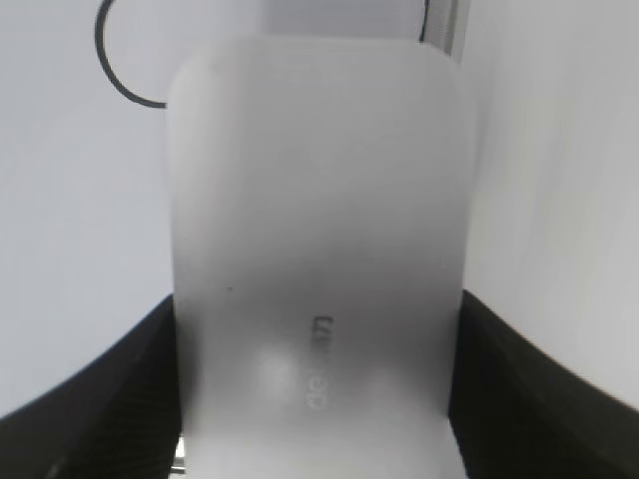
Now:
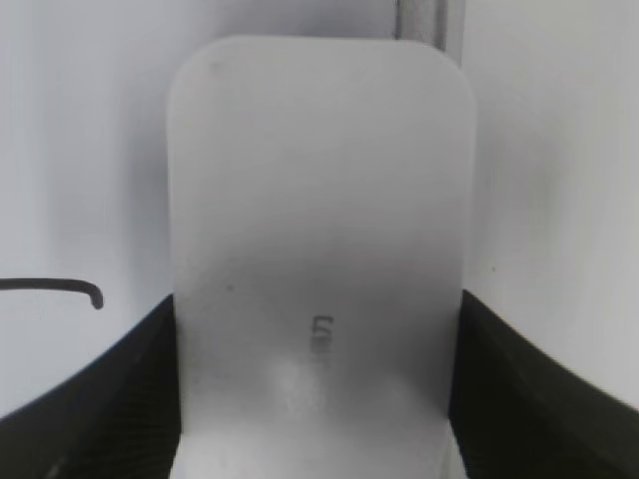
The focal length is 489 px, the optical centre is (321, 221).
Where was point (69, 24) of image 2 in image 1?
out of view
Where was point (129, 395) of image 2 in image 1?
on the gripper
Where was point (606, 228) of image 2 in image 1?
[615, 26]
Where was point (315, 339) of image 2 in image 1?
moved
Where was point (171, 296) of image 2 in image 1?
on the gripper
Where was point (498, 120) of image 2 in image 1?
out of view
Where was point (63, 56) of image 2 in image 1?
out of view
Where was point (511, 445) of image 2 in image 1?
on the gripper
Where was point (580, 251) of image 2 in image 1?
[596, 42]
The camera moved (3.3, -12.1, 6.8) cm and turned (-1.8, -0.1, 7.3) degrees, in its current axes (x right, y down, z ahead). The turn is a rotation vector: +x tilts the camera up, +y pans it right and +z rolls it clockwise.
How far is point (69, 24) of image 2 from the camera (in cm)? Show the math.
Match in image 1: out of view, so can't triangulate
Estimated depth ≈ 13.7 cm
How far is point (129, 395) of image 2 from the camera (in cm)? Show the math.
Match in image 1: it moves with the camera, so can't triangulate
Estimated depth ≈ 7.7 cm
